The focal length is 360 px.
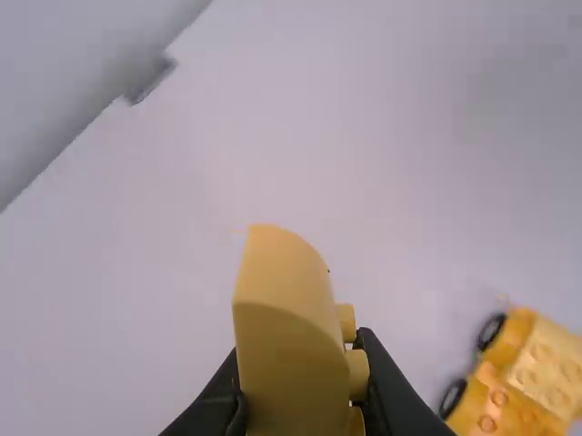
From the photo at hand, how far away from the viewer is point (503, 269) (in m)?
0.247

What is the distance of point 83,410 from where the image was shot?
10.60 inches

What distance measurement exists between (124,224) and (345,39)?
27.3 centimetres

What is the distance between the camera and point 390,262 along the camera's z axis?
26.3cm

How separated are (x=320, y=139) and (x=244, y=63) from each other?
12.5cm

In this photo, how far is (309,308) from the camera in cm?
6.7

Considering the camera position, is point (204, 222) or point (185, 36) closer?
point (204, 222)

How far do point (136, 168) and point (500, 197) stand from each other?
317 millimetres

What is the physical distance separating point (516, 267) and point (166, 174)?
0.297 m

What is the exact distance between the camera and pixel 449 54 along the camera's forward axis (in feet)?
1.033

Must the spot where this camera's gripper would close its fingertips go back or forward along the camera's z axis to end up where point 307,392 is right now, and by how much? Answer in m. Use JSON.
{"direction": "back", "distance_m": 0.031}

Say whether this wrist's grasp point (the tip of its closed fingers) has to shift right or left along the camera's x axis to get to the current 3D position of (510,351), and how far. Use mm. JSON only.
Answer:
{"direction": "right", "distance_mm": 122}

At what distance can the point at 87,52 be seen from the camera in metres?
0.349

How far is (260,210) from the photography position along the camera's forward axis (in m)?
0.298

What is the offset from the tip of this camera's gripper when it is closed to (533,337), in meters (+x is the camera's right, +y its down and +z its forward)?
(0.132, 0.031, 0.104)

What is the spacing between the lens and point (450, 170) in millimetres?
278

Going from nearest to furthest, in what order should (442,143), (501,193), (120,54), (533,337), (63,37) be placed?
(533,337), (501,193), (442,143), (63,37), (120,54)

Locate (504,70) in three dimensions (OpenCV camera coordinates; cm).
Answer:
(17.5, -12.9, 29.9)

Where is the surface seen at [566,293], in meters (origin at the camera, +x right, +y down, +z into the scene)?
(0.178, 0.048, 0.234)

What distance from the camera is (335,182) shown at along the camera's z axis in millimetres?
294

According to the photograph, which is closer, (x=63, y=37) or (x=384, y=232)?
(x=384, y=232)

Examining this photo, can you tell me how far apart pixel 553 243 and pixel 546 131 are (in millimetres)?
92

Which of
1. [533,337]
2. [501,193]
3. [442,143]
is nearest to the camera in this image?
[533,337]

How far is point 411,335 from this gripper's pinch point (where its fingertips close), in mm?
173

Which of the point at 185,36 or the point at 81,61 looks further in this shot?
the point at 185,36

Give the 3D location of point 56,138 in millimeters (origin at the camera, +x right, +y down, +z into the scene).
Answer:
(-259, -89, 376)

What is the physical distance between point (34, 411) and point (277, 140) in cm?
29.4
